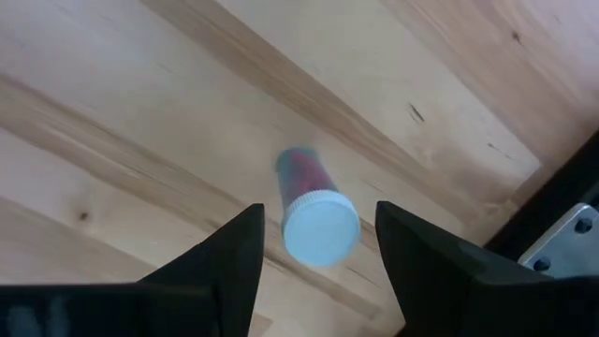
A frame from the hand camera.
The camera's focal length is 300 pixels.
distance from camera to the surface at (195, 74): 0.14 metres
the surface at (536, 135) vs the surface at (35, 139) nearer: the surface at (35, 139)
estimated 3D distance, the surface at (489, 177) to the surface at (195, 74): 0.17 metres
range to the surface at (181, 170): 0.16 metres
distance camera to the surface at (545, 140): 0.17 metres
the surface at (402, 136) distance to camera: 0.16 metres
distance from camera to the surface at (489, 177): 0.17 metres
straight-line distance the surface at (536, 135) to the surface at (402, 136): 0.08 metres
